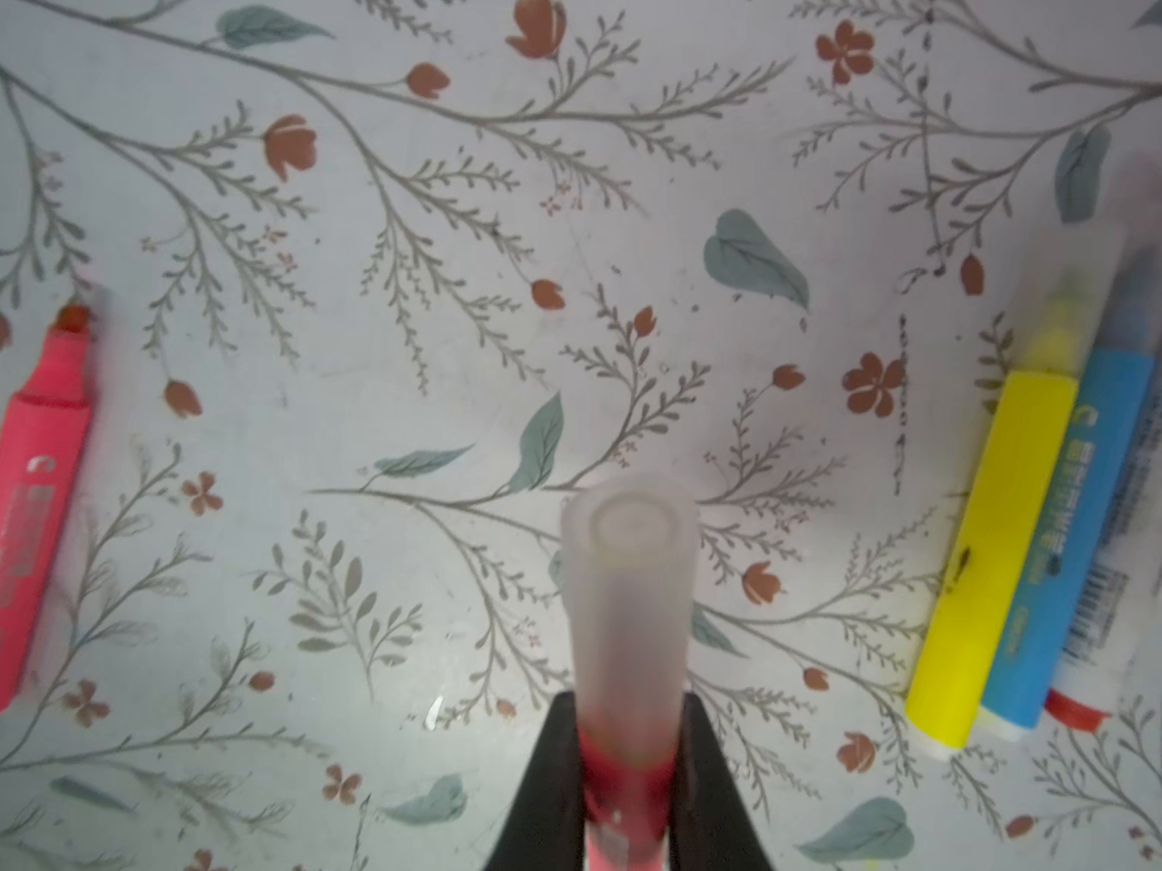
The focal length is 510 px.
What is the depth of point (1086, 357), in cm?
12.4
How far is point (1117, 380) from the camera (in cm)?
12.3
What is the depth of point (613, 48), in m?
0.133
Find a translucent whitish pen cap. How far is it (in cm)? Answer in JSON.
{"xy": [1078, 251], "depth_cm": 12.8}
